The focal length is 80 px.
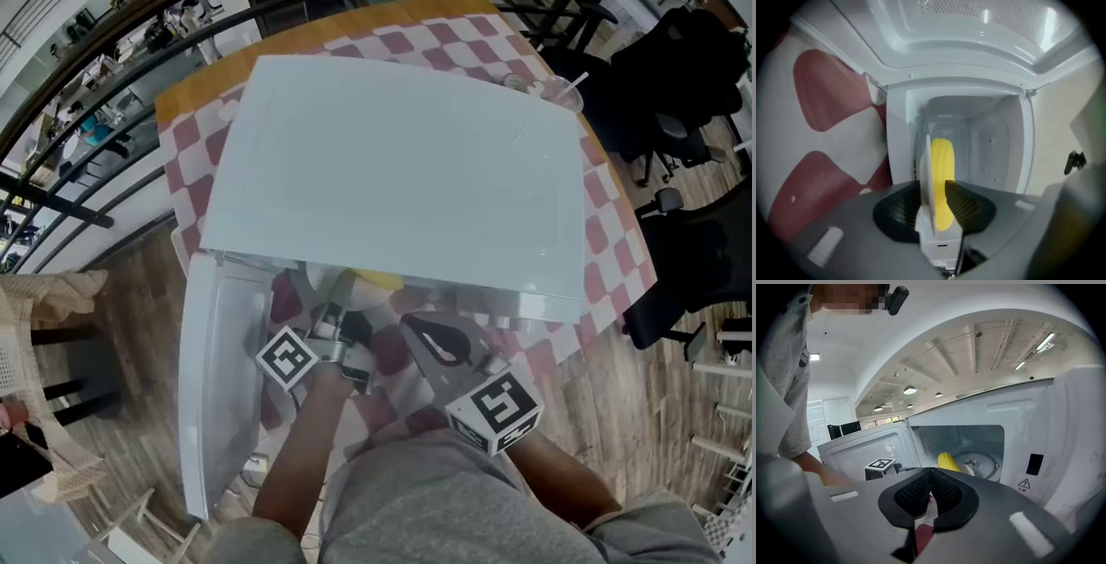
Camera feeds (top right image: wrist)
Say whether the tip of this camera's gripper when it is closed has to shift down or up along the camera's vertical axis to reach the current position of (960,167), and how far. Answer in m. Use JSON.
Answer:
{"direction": "down", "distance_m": 0.080}

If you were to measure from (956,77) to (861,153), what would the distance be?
0.446 feet

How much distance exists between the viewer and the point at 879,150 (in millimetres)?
98

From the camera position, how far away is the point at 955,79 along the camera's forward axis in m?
0.086

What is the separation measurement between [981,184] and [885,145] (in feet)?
1.043

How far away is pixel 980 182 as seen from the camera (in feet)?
0.842

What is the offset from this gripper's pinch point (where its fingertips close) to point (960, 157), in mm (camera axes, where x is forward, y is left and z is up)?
(250, -118, -29)

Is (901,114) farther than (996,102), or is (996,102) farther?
(996,102)

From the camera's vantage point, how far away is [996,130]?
0.553 ft

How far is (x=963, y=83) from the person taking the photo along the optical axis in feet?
0.293

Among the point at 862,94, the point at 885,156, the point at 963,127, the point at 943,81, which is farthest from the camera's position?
the point at 963,127

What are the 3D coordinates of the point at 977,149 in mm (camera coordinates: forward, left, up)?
(288, -171, -35)

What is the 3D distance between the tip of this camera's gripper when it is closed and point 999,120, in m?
0.176

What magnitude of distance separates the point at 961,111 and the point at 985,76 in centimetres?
17.1

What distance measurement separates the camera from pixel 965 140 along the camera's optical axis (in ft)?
1.157

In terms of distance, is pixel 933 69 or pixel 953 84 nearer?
pixel 933 69

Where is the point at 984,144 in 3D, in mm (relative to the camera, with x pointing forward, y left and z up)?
(241, -168, -16)

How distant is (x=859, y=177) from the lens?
0.202 ft

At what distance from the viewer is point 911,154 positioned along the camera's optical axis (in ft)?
0.352

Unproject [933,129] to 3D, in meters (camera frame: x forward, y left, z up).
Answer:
(0.355, -0.004, 0.043)

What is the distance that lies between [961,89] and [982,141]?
0.209 meters

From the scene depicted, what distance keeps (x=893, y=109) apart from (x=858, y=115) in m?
0.043

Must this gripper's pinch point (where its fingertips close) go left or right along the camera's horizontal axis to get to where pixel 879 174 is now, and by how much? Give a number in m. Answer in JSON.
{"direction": "left", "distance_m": 0.078}

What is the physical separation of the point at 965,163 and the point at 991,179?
0.162 m

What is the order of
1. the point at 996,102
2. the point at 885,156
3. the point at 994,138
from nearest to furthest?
1. the point at 885,156
2. the point at 996,102
3. the point at 994,138

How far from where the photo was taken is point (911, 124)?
0.113 m
